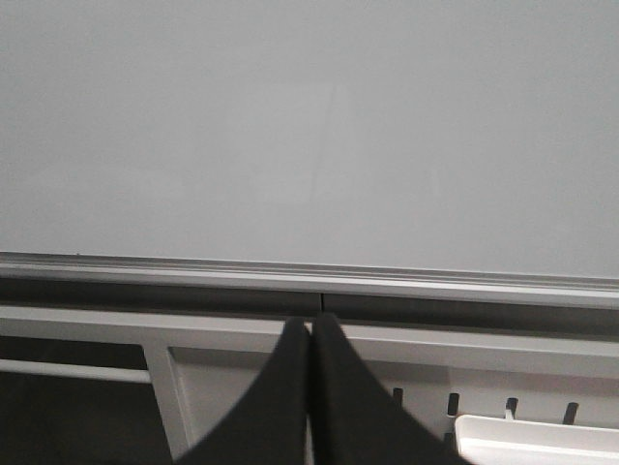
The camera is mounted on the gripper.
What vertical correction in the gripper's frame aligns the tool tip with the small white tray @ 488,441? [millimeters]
Down: 199 mm
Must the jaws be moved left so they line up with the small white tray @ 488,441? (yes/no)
No
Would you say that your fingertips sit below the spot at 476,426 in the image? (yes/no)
No
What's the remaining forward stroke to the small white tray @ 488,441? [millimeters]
168 mm
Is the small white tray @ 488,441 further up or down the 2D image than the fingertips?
Down
